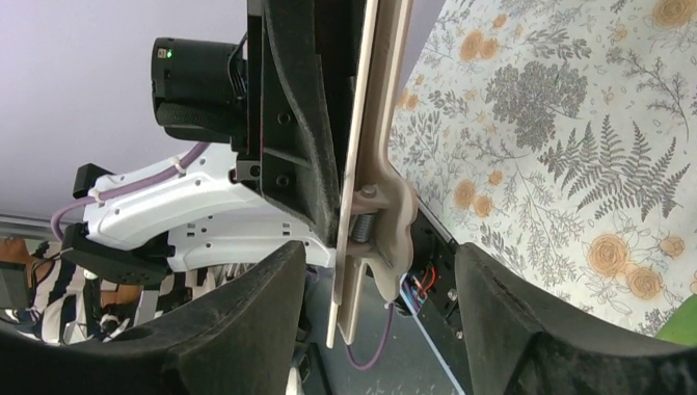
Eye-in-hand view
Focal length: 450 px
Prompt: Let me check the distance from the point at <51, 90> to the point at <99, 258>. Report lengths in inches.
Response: 14

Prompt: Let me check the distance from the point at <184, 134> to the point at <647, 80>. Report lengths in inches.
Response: 16

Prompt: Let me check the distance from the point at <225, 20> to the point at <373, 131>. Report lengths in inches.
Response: 24

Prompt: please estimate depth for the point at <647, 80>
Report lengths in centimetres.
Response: 40

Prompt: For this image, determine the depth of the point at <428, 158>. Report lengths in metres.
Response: 0.68

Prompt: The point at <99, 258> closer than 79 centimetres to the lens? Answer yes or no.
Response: yes

